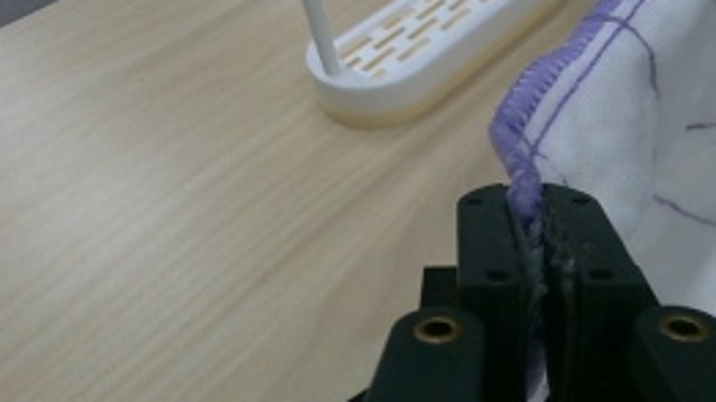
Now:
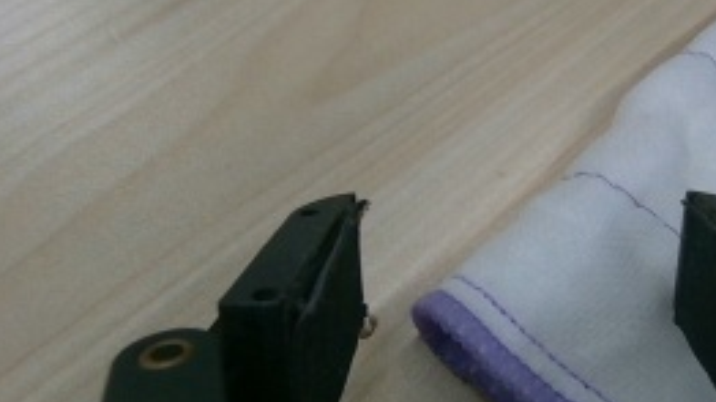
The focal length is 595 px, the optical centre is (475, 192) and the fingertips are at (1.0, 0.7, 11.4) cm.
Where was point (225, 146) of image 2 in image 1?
[310, 381]
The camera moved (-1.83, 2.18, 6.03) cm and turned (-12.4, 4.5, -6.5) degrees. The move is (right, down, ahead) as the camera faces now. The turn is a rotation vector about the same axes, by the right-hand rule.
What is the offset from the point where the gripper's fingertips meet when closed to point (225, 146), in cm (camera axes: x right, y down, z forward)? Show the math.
In image 1: (310, 381)
Lens distortion: small
With the camera's turn undone = (310, 381) rotated by (12.4, -4.5, 6.5) degrees = (253, 228)
Shift in y = 228 - 146 = 82 px
Pixels from centre = 228 - 192 = 36 px
Depth = (focal length * move down - pixels from centre * move ahead) / shift = (595 * 2.18 - 36 * 6.03) / 82 = (1297.1 - 217.08) / 82 = 1080.02 / 82 = 13.2 cm
Right of the camera = (x - centre x) * depth / focal length = (225 - 475) * 13.2 / 595 = -5.5 cm
Down from the camera = (y - centre y) * depth / focal length = (146 - 192) * 13.2 / 595 = -1.0 cm
From the fingertips = (right, down, depth) - fingertips = (-5.5, -1.0, 13.2) - (1.0, 0.7, 11.4) = (-6.5, -1.7, 1.8) cm
If I closed now, would that point be between the fingertips? no
